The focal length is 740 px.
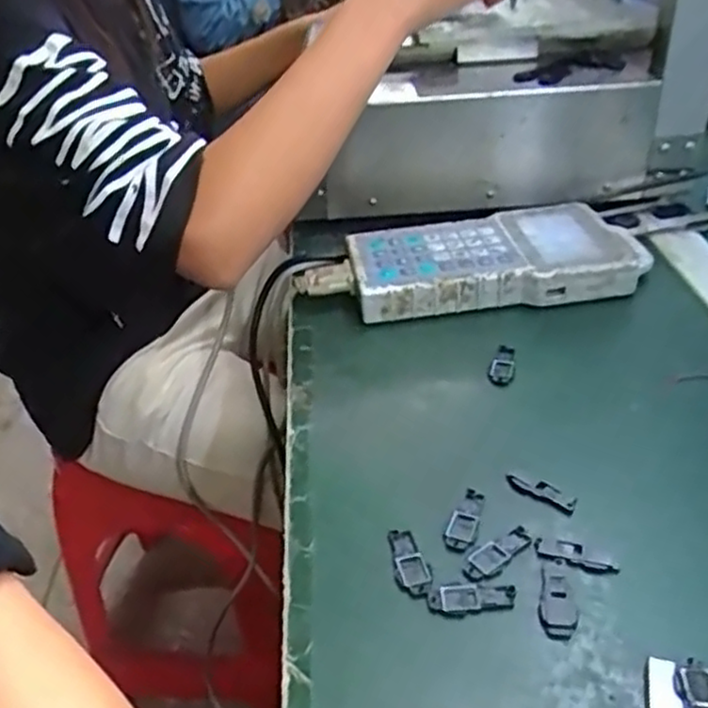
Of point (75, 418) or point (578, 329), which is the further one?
point (75, 418)

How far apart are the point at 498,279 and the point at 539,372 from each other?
7.5cm

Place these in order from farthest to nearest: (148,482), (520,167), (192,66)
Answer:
(192,66)
(148,482)
(520,167)

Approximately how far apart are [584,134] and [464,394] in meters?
0.260

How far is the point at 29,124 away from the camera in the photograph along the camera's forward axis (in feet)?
1.749

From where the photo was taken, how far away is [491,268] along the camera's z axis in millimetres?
531

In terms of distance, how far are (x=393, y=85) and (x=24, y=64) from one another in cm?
28.8

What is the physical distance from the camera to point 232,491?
709mm

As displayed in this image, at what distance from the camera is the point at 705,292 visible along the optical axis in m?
0.545

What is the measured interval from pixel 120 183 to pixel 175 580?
89.4 cm

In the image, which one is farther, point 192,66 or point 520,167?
point 192,66

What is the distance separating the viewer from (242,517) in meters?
0.732

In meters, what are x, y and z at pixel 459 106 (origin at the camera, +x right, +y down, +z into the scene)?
(0.082, -0.192, 0.579)

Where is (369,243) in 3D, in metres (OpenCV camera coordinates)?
(0.012, -0.085, 0.570)

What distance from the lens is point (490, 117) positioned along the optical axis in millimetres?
590

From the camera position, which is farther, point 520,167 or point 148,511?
point 148,511

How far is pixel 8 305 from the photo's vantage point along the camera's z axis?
73.2 cm

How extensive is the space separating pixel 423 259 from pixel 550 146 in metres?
0.163

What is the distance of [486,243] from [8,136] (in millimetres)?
361

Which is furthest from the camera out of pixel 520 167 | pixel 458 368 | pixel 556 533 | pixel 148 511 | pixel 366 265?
pixel 148 511

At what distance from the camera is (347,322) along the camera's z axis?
550 mm

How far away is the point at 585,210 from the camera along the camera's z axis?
613 millimetres

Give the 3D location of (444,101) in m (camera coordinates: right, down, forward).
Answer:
(0.071, -0.198, 0.582)
